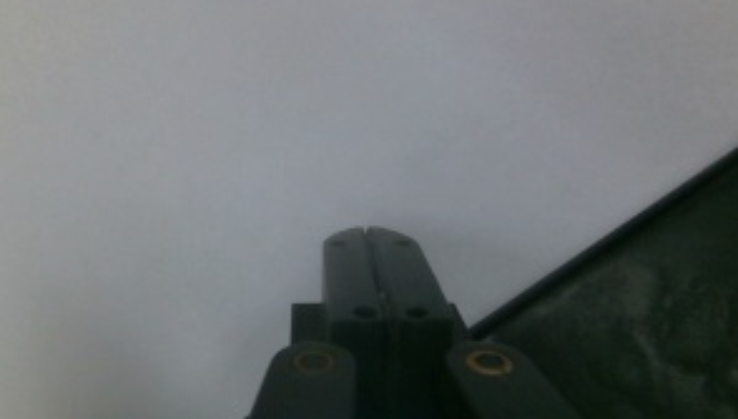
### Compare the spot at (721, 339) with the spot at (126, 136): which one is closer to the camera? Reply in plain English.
The spot at (721, 339) is closer to the camera.

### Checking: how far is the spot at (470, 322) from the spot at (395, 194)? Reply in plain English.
About 3.2 centimetres apart.

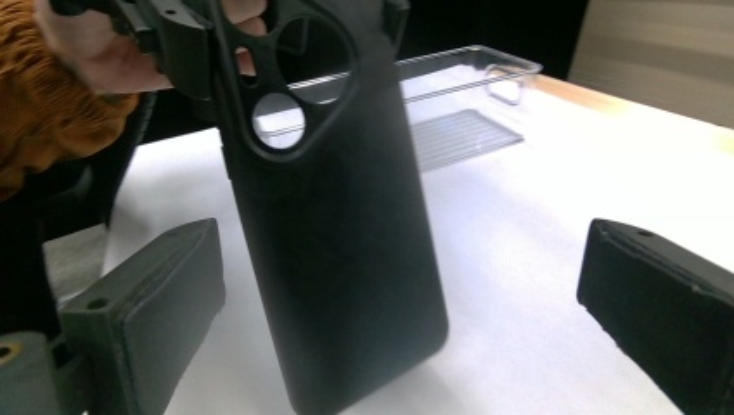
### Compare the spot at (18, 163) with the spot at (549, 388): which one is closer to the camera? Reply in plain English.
The spot at (549, 388) is closer to the camera.

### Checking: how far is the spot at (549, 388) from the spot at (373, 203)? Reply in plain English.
About 12.9 centimetres apart.

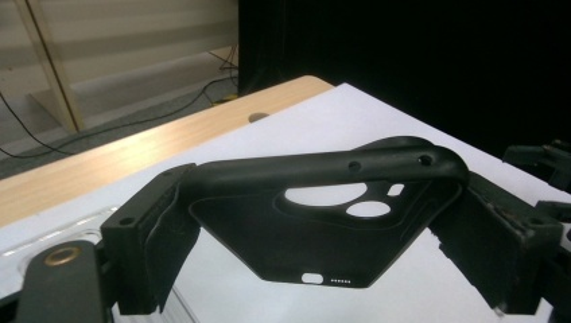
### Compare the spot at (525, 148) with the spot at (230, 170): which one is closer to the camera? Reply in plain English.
The spot at (230, 170) is closer to the camera.

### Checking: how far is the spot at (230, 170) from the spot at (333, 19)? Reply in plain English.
About 133.2 centimetres apart.

